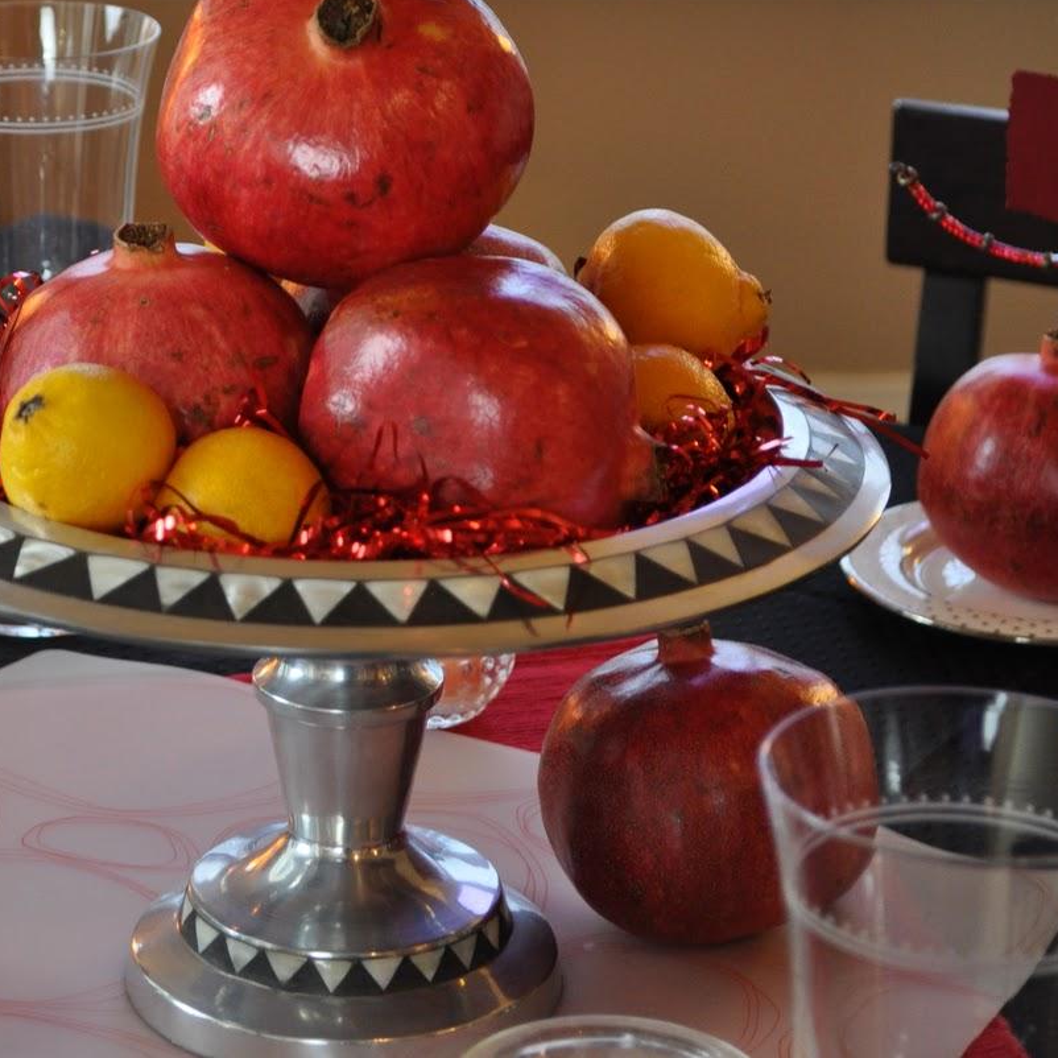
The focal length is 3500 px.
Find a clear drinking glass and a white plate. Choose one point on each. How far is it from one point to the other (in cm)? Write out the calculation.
Clear drinking glass: at (33, 127), depth ~ 133.3 cm
White plate: at (1037, 622), depth ~ 126.1 cm
Gap across the image ~ 41.1 cm
Depth gap = 133.3 - 126.1 = 7.2 cm
Straight-line distance = sqrt(gap across the image**2 + depth gap**2) = sqrt(41.1**2 + 7.2**2) = 41.7 cm
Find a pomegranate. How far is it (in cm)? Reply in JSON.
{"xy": [341, 112], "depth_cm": 101.1}
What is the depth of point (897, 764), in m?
0.929
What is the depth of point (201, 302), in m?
1.020
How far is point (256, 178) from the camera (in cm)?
102.0
